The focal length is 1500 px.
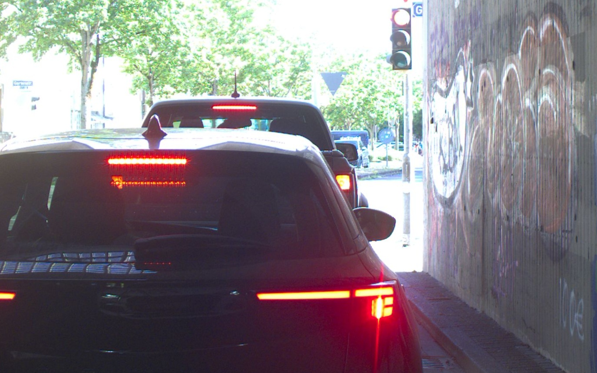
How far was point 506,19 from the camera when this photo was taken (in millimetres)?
11378

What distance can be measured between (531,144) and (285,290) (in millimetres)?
6191

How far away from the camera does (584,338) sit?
28.6 feet

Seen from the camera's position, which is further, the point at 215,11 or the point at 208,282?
the point at 215,11

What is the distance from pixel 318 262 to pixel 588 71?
4341mm

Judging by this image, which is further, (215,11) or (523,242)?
(215,11)

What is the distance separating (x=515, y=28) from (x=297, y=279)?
708cm

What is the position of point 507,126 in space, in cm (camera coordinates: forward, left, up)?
(1137, -158, 45)

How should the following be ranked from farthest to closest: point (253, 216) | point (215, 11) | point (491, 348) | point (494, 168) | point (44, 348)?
point (215, 11), point (494, 168), point (491, 348), point (253, 216), point (44, 348)

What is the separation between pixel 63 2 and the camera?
5412 centimetres

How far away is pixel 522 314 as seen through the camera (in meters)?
10.8

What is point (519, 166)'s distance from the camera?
1089 cm

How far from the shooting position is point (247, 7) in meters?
77.4

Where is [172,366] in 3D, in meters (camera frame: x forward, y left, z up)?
(4.30, 0.36, -0.51)

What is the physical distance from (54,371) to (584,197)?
16.5ft

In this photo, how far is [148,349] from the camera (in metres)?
4.32

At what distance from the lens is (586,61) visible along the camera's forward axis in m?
8.57

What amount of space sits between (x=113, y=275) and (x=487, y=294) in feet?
27.0

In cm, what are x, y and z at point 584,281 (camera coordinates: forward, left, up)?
(871, -166, -55)

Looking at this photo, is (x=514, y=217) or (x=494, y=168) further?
(x=494, y=168)

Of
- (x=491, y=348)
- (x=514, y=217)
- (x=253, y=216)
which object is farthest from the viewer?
(x=514, y=217)

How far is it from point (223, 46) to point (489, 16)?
183ft

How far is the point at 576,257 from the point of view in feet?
29.0
